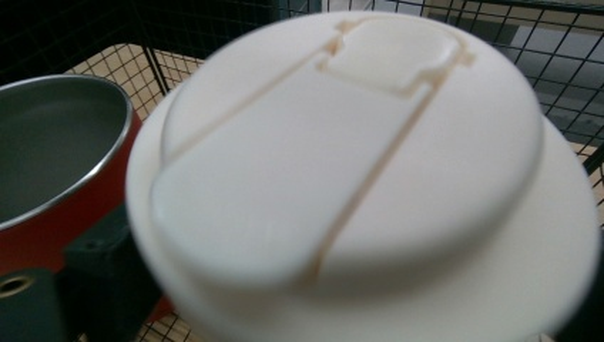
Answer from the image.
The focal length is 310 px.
The estimated distance from the surface at (34, 252) to the surface at (596, 167) is 10.3 inches.
In this photo, of the surface at (183, 67) and the surface at (76, 93), the more distant one is the surface at (183, 67).
The camera sees the surface at (34, 252) at a depth of 3.9 inches.
The surface at (14, 255) and the surface at (596, 167) differ in depth, and the closer of them is the surface at (14, 255).
